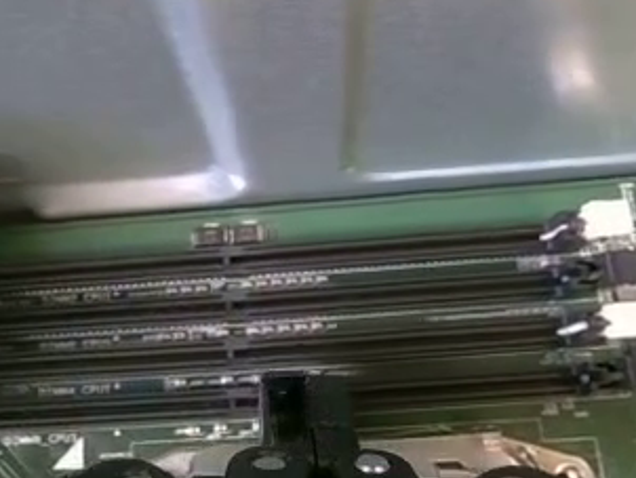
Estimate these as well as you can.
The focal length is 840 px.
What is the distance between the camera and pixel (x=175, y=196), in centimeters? 18.8 cm.
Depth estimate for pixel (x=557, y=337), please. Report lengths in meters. 0.182 m.
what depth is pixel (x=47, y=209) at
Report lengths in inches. 7.5 in.
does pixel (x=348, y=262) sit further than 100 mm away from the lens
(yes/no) Yes.
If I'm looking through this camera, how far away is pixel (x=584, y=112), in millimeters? 159 mm.
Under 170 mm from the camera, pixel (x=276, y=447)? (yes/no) Yes.
